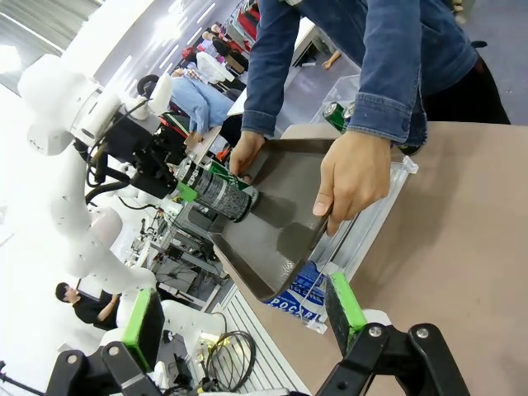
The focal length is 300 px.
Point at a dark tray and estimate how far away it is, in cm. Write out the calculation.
Position in the image: (285, 226)
Edges: (239, 274), (326, 139)
Size in pixels = sqrt((326 - 239)**2 + (274 - 139)**2) = 161 px
True size ~ 30.4 cm
Distance from the camera = focal length * true size / size in pixels = 300 * 30.4 / 161 = 56.6 cm
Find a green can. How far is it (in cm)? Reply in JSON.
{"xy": [332, 113], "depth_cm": 66.0}
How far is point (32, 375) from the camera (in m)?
1.825
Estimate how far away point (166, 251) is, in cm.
271.1
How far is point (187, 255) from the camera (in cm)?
269.3
